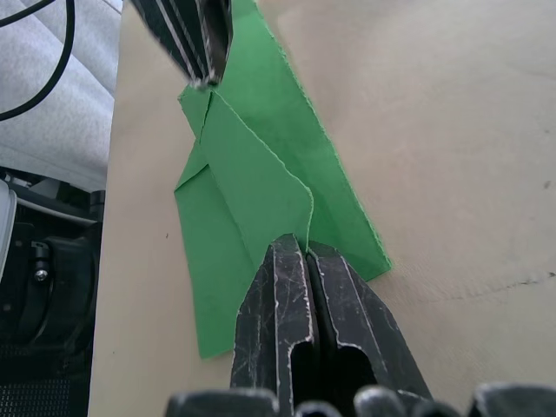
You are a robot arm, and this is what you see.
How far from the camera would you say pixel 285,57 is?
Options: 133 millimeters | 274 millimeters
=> 133 millimeters
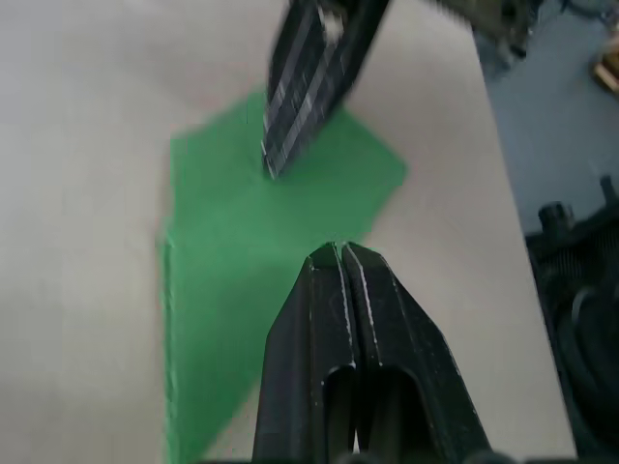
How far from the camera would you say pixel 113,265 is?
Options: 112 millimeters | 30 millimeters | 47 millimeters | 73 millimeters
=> 112 millimeters
